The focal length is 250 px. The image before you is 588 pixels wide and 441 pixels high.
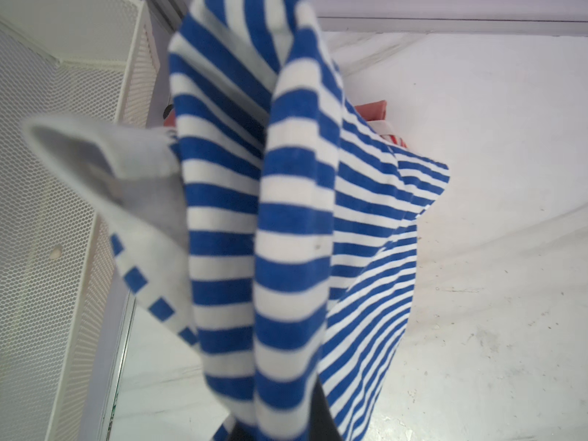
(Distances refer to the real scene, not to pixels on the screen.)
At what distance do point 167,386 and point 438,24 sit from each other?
529mm

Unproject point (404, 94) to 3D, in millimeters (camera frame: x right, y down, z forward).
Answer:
(129, -137, 291)

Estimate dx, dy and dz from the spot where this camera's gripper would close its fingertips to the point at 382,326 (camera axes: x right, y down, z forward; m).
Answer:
(0.054, 0.007, 0.050)

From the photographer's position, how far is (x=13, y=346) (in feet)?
0.65

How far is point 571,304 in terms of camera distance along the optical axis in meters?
0.25

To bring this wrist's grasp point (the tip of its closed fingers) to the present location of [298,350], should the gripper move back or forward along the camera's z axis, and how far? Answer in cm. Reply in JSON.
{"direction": "back", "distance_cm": 4.0}

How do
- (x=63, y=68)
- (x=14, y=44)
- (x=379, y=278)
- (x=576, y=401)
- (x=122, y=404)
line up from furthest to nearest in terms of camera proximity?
(x=122, y=404) > (x=576, y=401) > (x=63, y=68) > (x=14, y=44) > (x=379, y=278)

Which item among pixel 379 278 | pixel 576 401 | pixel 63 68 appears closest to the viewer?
pixel 379 278

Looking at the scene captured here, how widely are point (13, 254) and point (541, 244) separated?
0.49m

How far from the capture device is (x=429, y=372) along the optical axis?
264 mm

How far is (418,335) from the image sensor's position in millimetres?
269

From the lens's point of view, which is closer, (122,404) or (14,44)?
(14,44)

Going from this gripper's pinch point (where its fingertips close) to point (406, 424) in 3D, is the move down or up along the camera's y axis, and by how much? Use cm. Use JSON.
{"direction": "down", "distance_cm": 14.8}

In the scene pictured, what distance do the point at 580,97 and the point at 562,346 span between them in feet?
0.77

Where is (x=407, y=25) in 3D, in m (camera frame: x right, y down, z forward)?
(0.137, -0.221, 0.302)

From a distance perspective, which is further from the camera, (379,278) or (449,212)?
(449,212)

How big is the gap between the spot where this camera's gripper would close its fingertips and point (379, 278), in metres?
0.07

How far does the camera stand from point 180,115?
0.205 feet

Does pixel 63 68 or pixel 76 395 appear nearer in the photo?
pixel 76 395

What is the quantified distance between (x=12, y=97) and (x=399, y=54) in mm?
375

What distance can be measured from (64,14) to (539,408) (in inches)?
19.32

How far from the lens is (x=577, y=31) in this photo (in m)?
0.27

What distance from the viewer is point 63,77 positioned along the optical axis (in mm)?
207

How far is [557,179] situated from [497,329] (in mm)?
154

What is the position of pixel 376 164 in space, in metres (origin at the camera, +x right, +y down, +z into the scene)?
(0.033, -0.021, 0.102)

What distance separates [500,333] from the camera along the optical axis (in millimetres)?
257

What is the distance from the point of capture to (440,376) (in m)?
0.26
